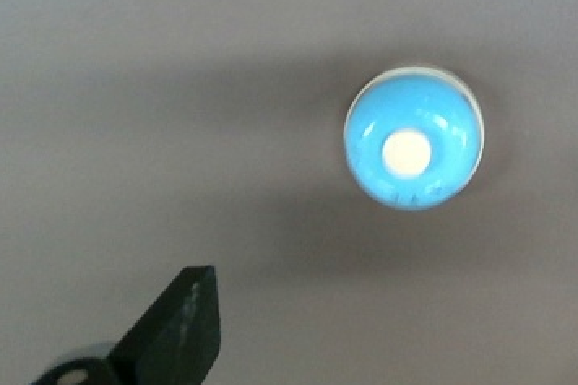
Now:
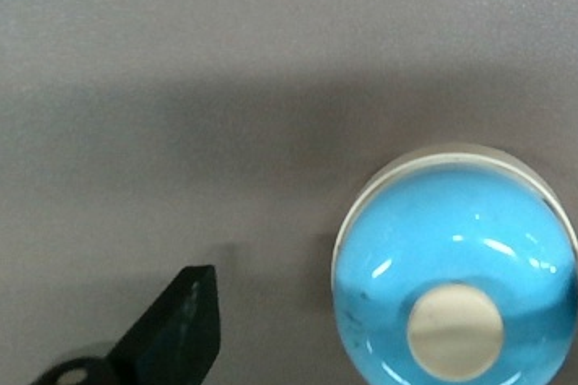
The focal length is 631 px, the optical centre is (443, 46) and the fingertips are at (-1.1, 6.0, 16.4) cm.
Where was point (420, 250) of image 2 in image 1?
[389, 115]
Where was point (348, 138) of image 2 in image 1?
[353, 61]
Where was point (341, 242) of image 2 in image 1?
[349, 116]
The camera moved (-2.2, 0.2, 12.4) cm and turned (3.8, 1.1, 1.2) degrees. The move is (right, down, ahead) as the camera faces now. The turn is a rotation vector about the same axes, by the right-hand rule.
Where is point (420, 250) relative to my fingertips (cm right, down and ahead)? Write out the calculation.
In image 1: (389, 115)
Lens distortion: small
With the camera's turn undone = (389, 115) rotated by (-3.8, -1.1, -1.2) degrees = (378, 159)
Parallax in y = 159 - 250 = -91 px
Pixels from centre = 159 - 46 = 113 px
Depth = (focal length * move down - pixels from centre * move ahead) / parallax = (631 * 0.2 - 113 * 12.4) / (-91) = (126.2 - 1401.2) / (-91) = -1275 / (-91) = 14.0 cm
Right of the camera = (x - centre x) * depth / focal length = (420 - 443) * 14.0 / 631 = -0.5 cm
Down from the camera = (y - centre y) * depth / focal length = (250 - 46) * 14.0 / 631 = 4.5 cm
From the fingertips = (right, down, depth) - fingertips = (-0.5, 4.5, 14.0) - (-1.1, 6.0, 16.4) = (0.6, -1.5, -2.4) cm
Would the fingertips close on that exact spot? maybe
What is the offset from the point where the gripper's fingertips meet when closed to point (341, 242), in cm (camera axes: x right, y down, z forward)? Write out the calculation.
In image 1: (349, 116)
Lens distortion: small
With the camera's turn undone = (349, 116) rotated by (-3.8, -1.1, -1.2) degrees = (338, 161)
Parallax in y = 161 - 242 = -81 px
Pixels from centre = 161 - 46 = 115 px
Depth = (focal length * move down - pixels from centre * move ahead) / parallax = (631 * 0.2 - 115 * 12.4) / (-81) = (126.2 - 1426) / (-81) = -1299.8 / (-81) = 16.0 cm
Right of the camera = (x - centre x) * depth / focal length = (341 - 443) * 16.0 / 631 = -2.6 cm
Down from the camera = (y - centre y) * depth / focal length = (242 - 46) * 16.0 / 631 = 5.0 cm
From the fingertips = (right, down, depth) - fingertips = (-2.6, 5.0, 16.0) - (-1.1, 6.0, 16.4) = (-1.5, -1.0, -0.4) cm
Would the fingertips close on that exact spot? maybe
